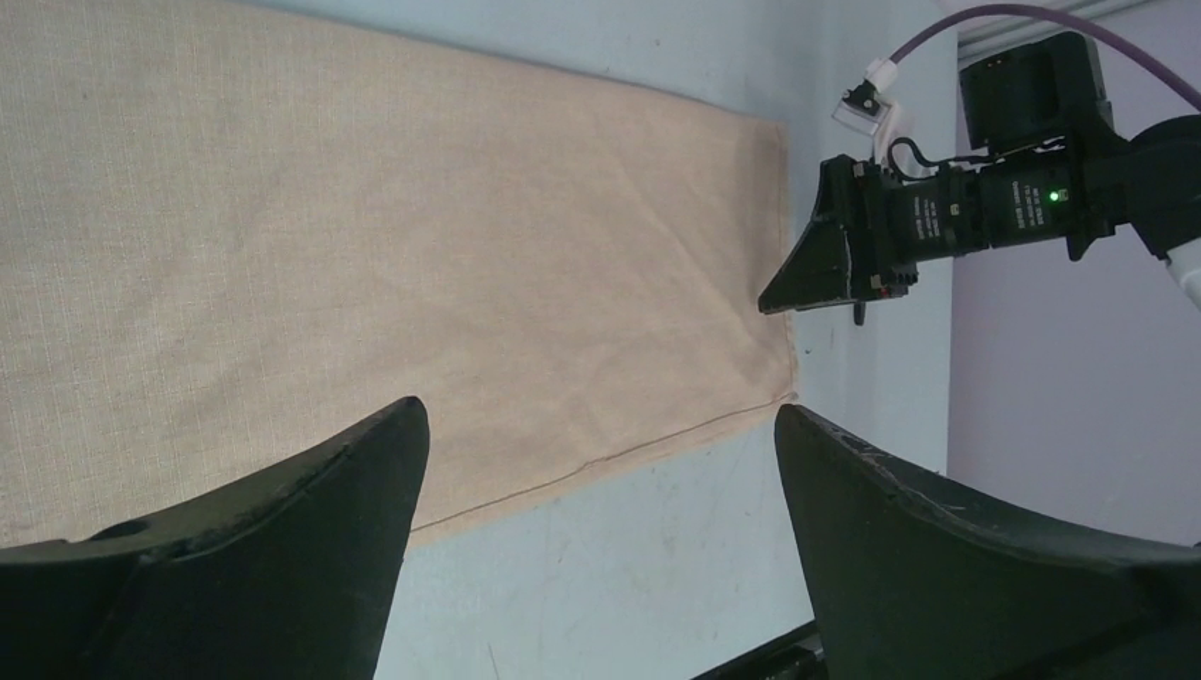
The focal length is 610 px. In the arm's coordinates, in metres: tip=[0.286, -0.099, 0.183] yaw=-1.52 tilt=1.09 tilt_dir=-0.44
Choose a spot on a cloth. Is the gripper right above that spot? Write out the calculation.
Cloth: pixel (339, 218)
Where the gripper would land: (347, 388)
Gap right in the picture ≈ -0.004 m
Gap up in the picture ≈ 0.077 m
Picture right, in the arm's axes = (cos(yaw), sin(yaw)) = (cos(-1.52), sin(-1.52)) = (0.051, -0.999)
Picture up, in the arm's axes = (-sin(yaw), cos(yaw)) = (0.999, 0.051)
Move = gap right · picture right + gap up · picture up = -0.004 · (0.051, -0.999) + 0.077 · (0.999, 0.051) = (0.077, 0.008) m
New position = tip + move = (0.286, -0.099) + (0.077, 0.008) = (0.363, -0.091) m
Distance to move = √(0.077² + 0.008²) = 0.077 m
Lined up (within 0.02 m)? 0.077 ≥ 0.02, so no
